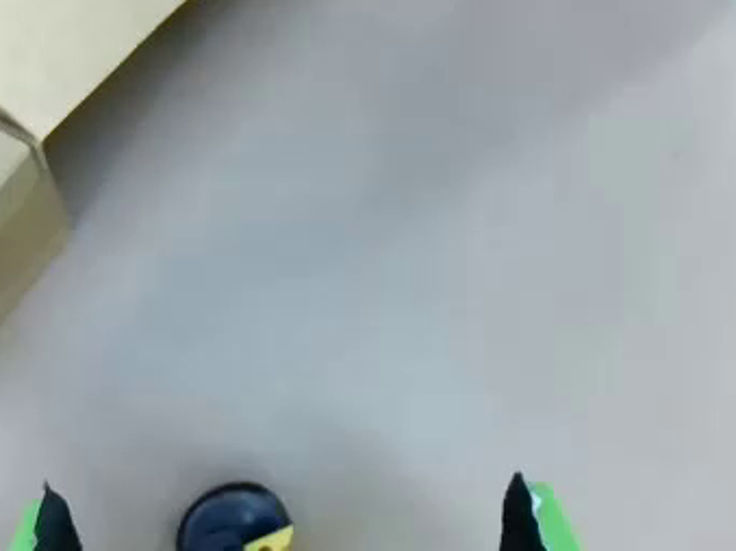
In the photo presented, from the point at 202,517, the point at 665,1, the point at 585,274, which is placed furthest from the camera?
the point at 665,1

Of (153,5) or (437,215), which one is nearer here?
(153,5)

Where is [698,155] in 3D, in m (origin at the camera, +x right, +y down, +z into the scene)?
(0.140, -0.050, 0.312)

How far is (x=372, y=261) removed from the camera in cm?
26.8

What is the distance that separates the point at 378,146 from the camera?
10.84 inches

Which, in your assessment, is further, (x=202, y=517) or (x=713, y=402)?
(x=713, y=402)

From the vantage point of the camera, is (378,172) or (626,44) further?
(626,44)

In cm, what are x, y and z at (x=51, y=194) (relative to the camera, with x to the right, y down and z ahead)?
(-8.1, -2.1, 19.2)

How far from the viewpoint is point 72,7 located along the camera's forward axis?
6.72 inches

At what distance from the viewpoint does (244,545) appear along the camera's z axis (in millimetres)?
231

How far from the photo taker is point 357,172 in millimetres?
271

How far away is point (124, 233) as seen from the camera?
0.25m

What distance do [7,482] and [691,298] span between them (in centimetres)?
26.0

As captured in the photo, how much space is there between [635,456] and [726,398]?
0.166 ft

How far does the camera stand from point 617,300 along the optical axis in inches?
11.43

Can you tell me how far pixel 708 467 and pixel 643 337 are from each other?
2.40 inches

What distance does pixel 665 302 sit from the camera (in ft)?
0.97

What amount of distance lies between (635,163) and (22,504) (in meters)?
0.26

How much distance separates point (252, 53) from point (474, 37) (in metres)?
0.09

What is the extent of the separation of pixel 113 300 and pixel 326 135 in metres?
0.09

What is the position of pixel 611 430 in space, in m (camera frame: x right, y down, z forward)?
(0.091, 0.057, 0.281)

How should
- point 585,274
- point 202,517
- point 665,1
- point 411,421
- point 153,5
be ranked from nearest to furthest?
1. point 153,5
2. point 202,517
3. point 411,421
4. point 585,274
5. point 665,1

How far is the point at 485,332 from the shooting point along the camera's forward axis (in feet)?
0.90
